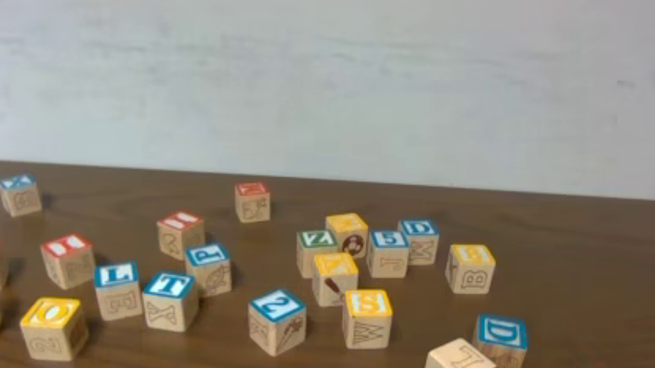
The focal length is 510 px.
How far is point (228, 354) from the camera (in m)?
0.35
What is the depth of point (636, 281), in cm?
44.8
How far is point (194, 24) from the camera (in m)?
0.54
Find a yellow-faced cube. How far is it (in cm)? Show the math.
Position in the image: (469, 270)
Opposite edges: (445, 269), (494, 269)
Span in pixels = 494 - 445 = 49 px
Physical span ≈ 3.8 cm
Depth = focal length * physical span / span in pixels = 510 * 3.8 / 49 = 39.6 cm
